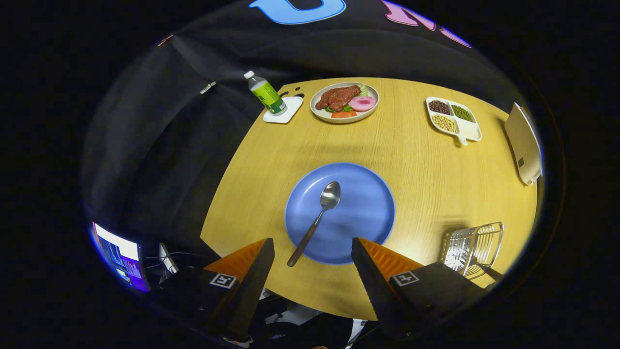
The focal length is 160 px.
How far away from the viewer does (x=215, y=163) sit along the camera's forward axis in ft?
2.55

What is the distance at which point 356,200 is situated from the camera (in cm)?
27.6

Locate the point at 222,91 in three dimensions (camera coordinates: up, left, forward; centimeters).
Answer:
(55.9, 49.9, 62.7)

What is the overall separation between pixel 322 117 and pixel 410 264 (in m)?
0.40

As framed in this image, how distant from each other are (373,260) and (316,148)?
31.9cm

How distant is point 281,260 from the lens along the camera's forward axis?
0.918 ft

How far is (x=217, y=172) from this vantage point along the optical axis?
0.80 metres

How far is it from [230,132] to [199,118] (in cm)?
23.0

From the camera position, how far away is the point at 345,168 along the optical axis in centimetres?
30.2

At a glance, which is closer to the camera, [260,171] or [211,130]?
[260,171]

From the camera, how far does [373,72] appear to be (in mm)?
426

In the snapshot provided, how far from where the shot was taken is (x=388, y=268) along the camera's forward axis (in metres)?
0.08

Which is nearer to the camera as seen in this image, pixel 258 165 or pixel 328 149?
pixel 328 149

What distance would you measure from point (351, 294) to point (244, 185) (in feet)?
1.27

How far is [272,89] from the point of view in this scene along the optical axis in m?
0.41

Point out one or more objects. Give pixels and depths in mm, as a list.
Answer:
- table (426, 184): 241 mm

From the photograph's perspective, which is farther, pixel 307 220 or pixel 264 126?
pixel 264 126

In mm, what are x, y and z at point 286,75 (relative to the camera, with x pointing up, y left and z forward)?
(559, 129, 573)
